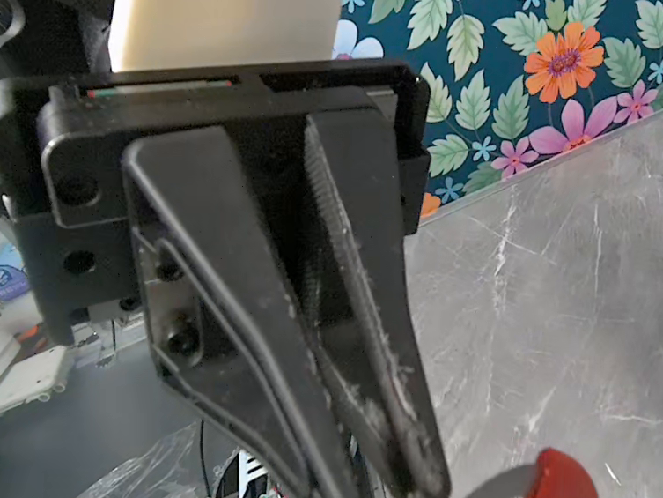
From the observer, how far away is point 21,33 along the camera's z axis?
21.5cm

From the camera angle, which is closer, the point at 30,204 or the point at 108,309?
the point at 30,204

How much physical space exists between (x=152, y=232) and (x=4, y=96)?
3.8cm

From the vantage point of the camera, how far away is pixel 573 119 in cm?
74.6

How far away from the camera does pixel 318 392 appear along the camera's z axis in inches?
4.14

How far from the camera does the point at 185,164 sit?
12.1 centimetres

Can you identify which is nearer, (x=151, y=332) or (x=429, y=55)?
(x=151, y=332)

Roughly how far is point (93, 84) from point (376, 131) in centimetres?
6.2

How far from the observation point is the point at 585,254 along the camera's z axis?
56.6 cm

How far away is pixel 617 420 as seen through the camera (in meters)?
0.439

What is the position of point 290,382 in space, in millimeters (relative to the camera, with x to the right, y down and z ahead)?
(-6, 22, 105)

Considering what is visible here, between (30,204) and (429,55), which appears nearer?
(30,204)

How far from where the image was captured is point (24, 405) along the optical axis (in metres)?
0.756

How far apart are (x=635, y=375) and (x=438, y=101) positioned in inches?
15.27

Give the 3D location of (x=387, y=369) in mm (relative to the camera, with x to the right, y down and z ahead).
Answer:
(11, 20, 106)

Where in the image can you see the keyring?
(482, 494)

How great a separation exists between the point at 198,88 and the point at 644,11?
2.357 ft

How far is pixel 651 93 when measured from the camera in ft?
2.411
